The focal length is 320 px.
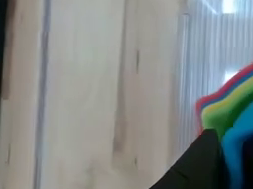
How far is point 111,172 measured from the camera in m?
0.22

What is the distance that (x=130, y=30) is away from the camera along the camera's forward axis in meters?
0.22

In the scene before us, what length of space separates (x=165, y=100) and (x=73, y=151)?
78 mm

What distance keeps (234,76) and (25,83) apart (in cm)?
15.4

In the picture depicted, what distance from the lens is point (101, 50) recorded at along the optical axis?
0.743 ft

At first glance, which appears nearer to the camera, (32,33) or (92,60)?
(92,60)

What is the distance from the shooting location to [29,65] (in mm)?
254

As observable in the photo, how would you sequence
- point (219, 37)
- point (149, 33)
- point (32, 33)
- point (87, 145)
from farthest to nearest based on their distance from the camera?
point (32, 33), point (87, 145), point (149, 33), point (219, 37)

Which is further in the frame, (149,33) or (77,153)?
(77,153)

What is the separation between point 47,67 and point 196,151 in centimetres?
18.2

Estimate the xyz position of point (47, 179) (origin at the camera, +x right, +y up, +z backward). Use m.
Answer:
(-0.055, -0.061, -0.247)

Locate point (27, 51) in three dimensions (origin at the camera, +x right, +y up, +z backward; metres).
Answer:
(-0.071, 0.032, -0.255)

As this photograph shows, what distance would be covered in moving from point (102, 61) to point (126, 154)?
0.07 m

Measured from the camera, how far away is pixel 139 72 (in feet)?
0.70

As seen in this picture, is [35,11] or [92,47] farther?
[35,11]

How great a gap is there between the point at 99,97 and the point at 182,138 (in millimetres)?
65

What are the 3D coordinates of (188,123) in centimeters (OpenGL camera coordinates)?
(3.9, -1.8, -19.7)

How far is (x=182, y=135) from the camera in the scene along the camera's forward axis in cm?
20.0

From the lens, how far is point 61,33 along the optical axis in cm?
24.1

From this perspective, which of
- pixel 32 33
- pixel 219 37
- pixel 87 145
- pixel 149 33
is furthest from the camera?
pixel 32 33

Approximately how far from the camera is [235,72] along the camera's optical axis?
18.4 cm

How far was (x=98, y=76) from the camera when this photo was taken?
0.746ft

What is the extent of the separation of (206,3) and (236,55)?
38 millimetres
